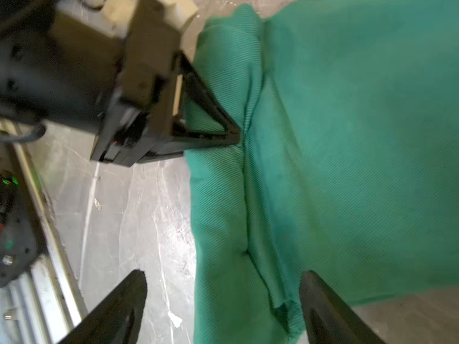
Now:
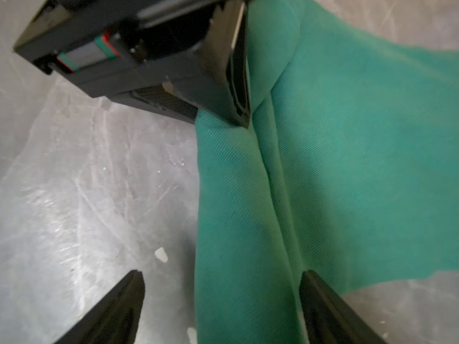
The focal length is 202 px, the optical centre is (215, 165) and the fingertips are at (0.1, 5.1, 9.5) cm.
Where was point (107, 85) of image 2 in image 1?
[129, 160]
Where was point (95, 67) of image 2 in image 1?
[118, 155]
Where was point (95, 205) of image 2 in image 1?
[165, 233]
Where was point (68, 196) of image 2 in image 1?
[151, 229]
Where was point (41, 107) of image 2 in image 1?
[131, 177]
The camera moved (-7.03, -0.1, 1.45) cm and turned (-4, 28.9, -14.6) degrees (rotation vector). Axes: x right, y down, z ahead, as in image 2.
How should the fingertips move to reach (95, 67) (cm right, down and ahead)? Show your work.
Same point in image 1: (118, 155)
Lens distortion: small
With the camera's turn undone = (118, 155) rotated by (4, -28.9, 14.6) degrees = (-57, 75)
Disparity in x = -57 - 95 = -152 px
Pixels from centre = -57 - 215 = -272 px
Depth = (focal length * move right - pixels from centre * move ahead) / disparity = (202 * (-7.03) - (-272) * 1.45) / (-152) = (-1420.06 - (-394.4)) / (-152) = -1025.66 / (-152) = 6.7 cm
Right of the camera ~ -4.1 cm
Down from the camera ~ -3.1 cm
From the fingertips = (right, down, depth) - fingertips = (-4.1, -3.1, 6.7) - (0.1, 5.1, 9.5) = (-4.2, -8.2, -2.8) cm
If I closed now, would that point be between the fingertips? no
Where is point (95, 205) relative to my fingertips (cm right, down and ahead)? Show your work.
Same point in image 1: (165, 233)
Lens distortion: small
With the camera's turn undone = (165, 233) rotated by (4, -28.9, 14.6) degrees = (10, 203)
Disparity in x = 10 - 95 = -85 px
Pixels from centre = 10 - 215 = -205 px
Depth = (focal length * move right - pixels from centre * move ahead) / disparity = (202 * (-7.03) - (-205) * 1.45) / (-85) = (-1420.06 - (-297.25)) / (-85) = -1122.81 / (-85) = 13.2 cm
Right of the camera = (x - centre x) * depth / focal length = (95 - 215) * 13.2 / 202 = -7.8 cm
Down from the camera = (y - centre y) * depth / focal length = (205 - 165) * 13.2 / 202 = 2.6 cm
From the fingertips = (right, down, depth) - fingertips = (-7.8, 2.6, 13.2) - (0.1, 5.1, 9.5) = (-7.9, -2.5, 3.7) cm
If I closed now, would that point be between the fingertips? no
